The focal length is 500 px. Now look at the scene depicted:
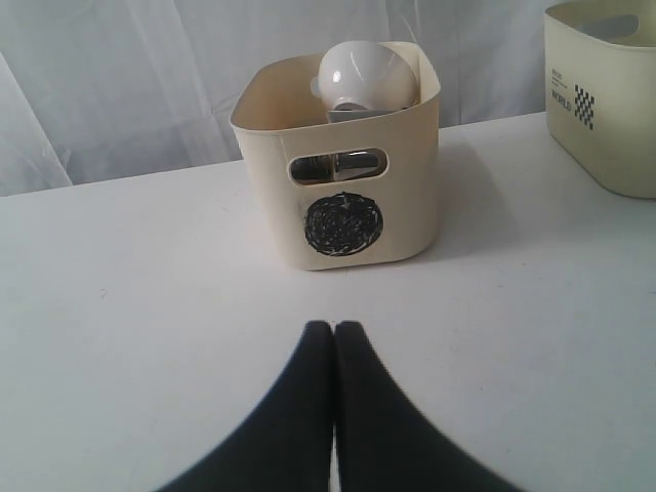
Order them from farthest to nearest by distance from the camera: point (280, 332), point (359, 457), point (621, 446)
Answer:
1. point (280, 332)
2. point (621, 446)
3. point (359, 457)

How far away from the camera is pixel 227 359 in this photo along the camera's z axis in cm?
38.2

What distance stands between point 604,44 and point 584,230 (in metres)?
0.16

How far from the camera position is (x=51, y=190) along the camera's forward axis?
761 mm

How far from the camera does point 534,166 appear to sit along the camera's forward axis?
0.57 metres

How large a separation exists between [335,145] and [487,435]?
0.22 m

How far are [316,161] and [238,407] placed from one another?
19.4cm

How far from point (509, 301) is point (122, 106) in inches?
24.95

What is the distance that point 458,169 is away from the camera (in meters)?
0.60

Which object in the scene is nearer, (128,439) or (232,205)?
(128,439)

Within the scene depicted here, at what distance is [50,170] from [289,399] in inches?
34.12

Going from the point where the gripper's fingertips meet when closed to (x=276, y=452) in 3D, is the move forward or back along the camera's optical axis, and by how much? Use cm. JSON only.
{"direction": "back", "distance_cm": 5.2}

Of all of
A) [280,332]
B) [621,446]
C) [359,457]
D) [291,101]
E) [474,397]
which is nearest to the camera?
[359,457]

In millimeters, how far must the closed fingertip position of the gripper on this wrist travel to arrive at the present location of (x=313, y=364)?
27

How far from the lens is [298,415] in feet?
0.25

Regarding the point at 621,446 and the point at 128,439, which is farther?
the point at 128,439

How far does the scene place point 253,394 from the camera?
34.7 cm

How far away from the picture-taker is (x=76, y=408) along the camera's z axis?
363 mm

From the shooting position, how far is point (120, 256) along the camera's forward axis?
0.55m

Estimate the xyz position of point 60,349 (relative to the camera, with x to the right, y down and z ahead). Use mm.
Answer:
(-222, 105, 426)

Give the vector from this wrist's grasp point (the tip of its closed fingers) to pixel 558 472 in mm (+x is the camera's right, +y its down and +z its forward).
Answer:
(120, 98, 147)

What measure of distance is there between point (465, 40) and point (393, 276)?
0.43 m

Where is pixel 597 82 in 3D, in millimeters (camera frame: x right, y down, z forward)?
(244, -127, 459)

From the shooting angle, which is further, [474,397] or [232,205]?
[232,205]

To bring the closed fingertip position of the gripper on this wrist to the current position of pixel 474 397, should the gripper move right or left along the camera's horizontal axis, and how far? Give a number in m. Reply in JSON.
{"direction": "right", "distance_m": 0.090}

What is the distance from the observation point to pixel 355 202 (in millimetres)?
410

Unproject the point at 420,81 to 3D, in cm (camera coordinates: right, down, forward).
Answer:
(9.4, -14.2, 50.7)
